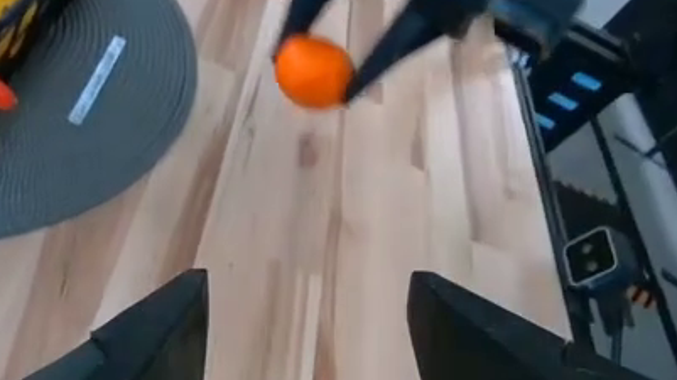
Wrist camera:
Operator: Tell me the width of the orange fruit located at x=316, y=70 in the real world. Give it in centimeters. Number only.
Robot: 4.2
Operator: what depth is the orange fruit located at x=316, y=70 at
Give it in centimeters. Number only.
Robot: 29.6
